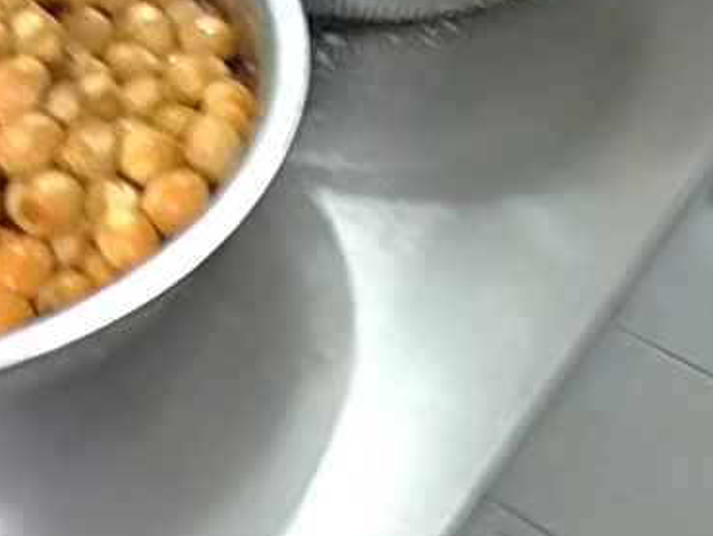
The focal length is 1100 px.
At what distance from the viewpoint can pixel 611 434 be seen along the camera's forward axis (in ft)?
5.753

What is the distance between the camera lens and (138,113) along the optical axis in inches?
31.71

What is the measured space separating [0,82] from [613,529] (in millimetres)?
1247

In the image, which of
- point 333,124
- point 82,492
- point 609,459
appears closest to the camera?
point 82,492

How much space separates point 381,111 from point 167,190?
0.350 m

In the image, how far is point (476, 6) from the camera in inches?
41.94

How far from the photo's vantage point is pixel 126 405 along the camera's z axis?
75.7cm

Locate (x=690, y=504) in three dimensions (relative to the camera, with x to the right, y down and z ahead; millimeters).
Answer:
(492, 350, 1695)

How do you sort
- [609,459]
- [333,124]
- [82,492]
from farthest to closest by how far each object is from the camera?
1. [609,459]
2. [333,124]
3. [82,492]

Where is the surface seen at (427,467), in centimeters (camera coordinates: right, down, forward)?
(4.8, 13.5, 75.6)

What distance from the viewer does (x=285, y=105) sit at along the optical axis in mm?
750

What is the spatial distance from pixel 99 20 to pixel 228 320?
0.886 ft

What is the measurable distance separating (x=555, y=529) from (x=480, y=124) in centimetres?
84.9

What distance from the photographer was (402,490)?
0.742m

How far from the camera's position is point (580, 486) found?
1718 mm

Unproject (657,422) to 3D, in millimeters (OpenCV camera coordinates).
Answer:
(459, 238, 1751)

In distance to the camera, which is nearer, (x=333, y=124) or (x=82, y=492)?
(x=82, y=492)

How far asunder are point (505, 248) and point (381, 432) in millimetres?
213

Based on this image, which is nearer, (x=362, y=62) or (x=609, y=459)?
(x=362, y=62)

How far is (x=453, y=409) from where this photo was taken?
0.784 metres

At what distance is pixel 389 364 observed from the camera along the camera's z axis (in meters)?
0.799

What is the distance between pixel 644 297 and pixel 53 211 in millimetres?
1521

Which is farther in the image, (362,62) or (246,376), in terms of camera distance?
(362,62)
